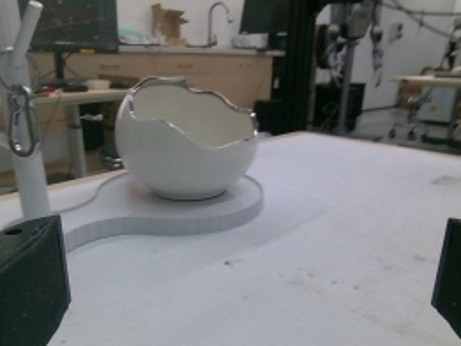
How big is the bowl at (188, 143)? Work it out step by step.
Real span ≈ 12.4 cm
Edge pixels: (118, 114), (246, 169)
Span in the image = sqrt((246 - 118)^2 + (169 - 114)^2) = 139 px
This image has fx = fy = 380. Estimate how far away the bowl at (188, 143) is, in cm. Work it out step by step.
Distance = focal length * real span / span in the image = 380 * 12.4 / 139 = 33.9 cm
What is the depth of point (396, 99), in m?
3.498
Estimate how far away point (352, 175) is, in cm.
50.9
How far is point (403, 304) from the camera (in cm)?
23.4
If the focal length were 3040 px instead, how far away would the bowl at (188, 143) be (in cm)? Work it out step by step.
Distance = focal length * real span / span in the image = 3040 * 12.4 / 139 = 271.2 cm
